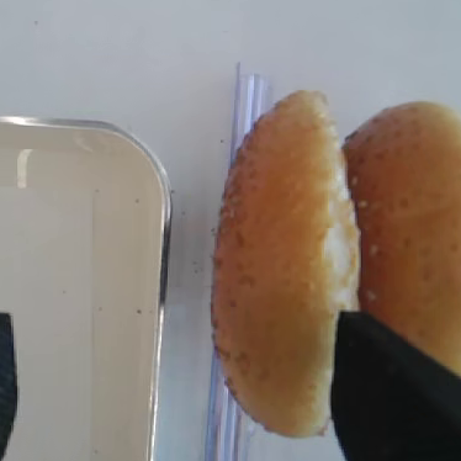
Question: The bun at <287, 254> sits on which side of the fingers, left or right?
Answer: right

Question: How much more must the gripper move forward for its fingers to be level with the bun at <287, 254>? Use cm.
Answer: Roughly 1.4 centimeters.

